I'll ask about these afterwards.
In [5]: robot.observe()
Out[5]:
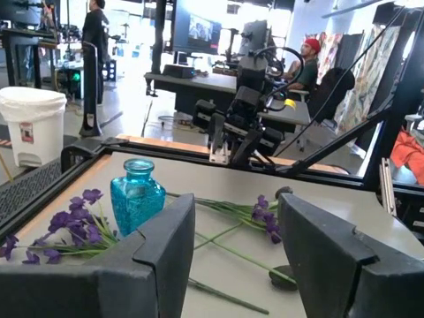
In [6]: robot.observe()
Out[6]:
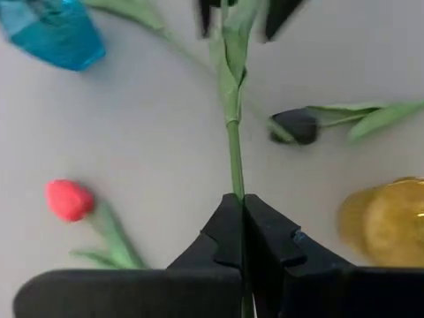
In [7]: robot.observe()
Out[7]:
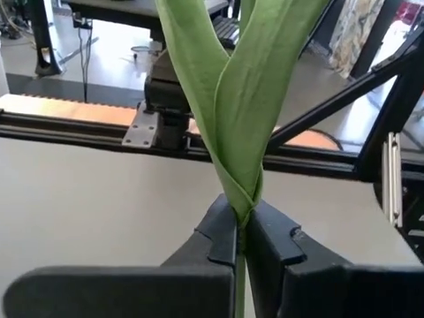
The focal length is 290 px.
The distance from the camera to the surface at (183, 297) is 0.03 metres.
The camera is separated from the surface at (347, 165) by 0.54 metres.
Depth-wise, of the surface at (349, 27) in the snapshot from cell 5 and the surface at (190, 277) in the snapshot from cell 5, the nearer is the surface at (190, 277) in the snapshot from cell 5.
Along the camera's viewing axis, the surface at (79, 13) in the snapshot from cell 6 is 0.24 metres out.
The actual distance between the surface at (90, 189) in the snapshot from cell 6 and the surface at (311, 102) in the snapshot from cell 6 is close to 0.24 metres.
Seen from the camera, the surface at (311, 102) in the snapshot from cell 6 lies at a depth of 0.29 metres.
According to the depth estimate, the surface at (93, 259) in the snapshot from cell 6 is 0.27 metres from the camera.
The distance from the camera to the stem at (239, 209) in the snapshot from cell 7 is 0.09 metres.
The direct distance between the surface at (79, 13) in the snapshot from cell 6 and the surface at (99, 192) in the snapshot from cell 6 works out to 0.17 metres.
